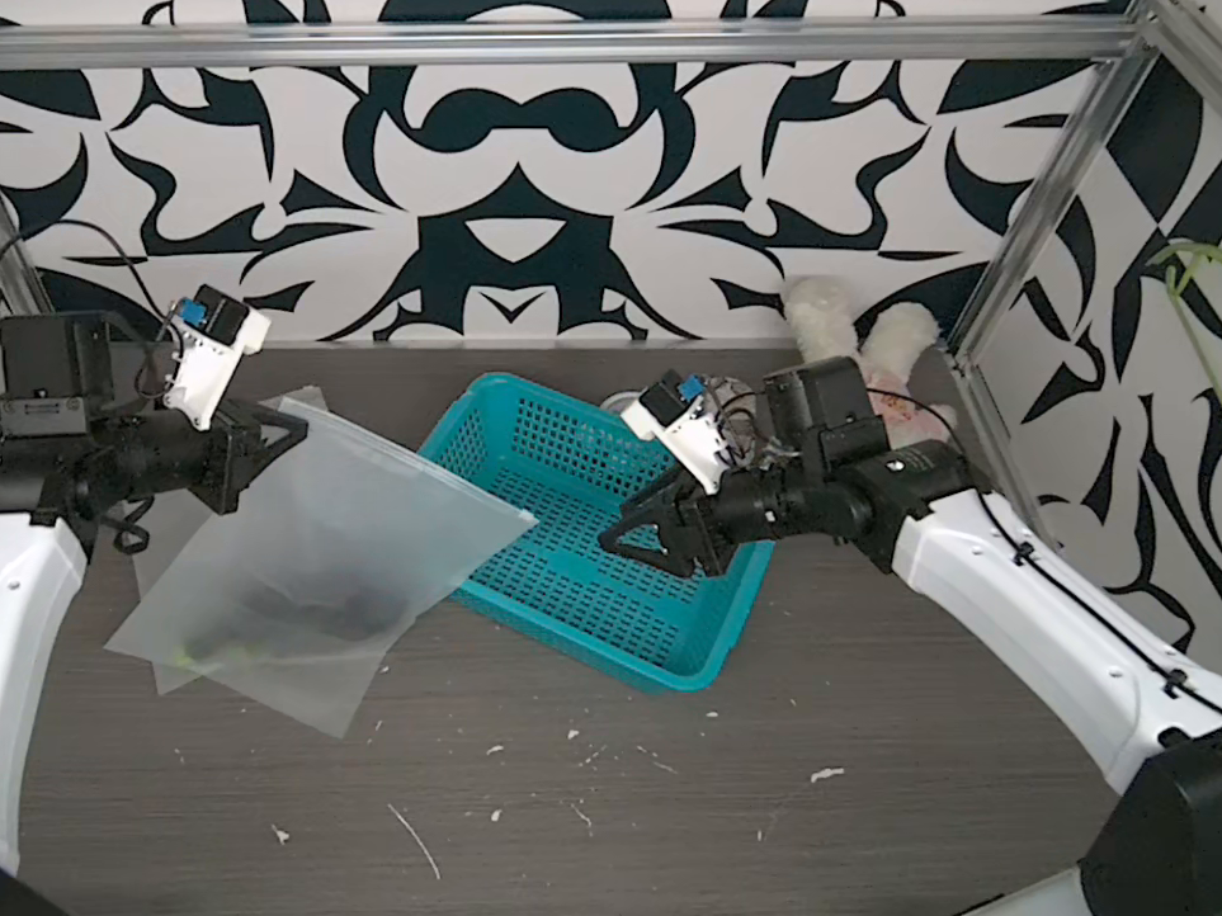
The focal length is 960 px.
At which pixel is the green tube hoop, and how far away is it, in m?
(1198, 253), 0.848 m
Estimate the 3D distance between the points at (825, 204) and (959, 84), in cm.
18.3
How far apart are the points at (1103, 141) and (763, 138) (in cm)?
34.7
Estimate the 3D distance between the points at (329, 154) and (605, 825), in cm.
74.0
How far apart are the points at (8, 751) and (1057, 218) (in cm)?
115.6
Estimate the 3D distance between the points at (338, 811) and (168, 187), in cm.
69.7
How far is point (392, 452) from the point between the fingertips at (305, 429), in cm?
7.5
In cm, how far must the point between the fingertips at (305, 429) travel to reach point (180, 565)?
18.2
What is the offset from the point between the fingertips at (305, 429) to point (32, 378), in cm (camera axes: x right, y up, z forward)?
-13.3, 2.7, -17.1
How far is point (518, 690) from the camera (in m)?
0.932
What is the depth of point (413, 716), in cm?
91.6
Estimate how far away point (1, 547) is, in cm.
49.6
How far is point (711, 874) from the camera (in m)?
0.830
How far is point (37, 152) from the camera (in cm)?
104.1
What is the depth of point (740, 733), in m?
0.911
